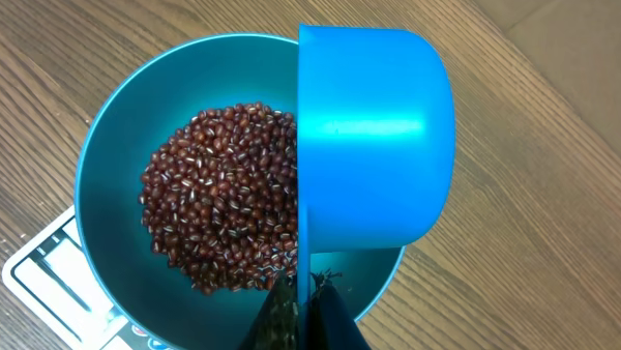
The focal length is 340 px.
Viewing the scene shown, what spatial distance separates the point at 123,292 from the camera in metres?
0.152

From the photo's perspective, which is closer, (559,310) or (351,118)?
(351,118)

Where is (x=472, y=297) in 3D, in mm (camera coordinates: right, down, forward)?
(147, 111, 303)

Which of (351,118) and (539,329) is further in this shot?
(539,329)

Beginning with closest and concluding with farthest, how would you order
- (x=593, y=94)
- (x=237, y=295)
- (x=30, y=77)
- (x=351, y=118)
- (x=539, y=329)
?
1. (x=351, y=118)
2. (x=237, y=295)
3. (x=30, y=77)
4. (x=539, y=329)
5. (x=593, y=94)

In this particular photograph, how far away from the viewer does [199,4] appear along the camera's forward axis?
287 millimetres

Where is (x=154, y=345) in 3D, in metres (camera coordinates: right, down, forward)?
(-0.101, 0.110, 0.217)

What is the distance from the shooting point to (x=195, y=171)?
0.668 feet

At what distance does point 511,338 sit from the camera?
12.04 inches

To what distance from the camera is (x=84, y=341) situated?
8.28 inches

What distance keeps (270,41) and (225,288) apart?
149 millimetres

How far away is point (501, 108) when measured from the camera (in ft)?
1.160

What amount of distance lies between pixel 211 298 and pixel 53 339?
114 millimetres

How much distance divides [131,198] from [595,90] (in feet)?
1.491

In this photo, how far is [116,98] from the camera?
0.519ft

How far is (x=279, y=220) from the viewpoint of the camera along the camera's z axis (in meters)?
0.214

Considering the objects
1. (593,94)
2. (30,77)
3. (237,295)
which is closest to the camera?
(237,295)

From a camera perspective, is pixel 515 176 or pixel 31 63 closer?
pixel 31 63

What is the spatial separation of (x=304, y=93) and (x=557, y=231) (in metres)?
0.368

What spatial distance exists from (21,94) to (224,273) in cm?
19.7

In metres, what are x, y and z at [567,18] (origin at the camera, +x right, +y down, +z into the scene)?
(0.256, -0.156, 0.327)

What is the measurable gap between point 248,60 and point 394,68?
12.1cm

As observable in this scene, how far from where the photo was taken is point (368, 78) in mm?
95
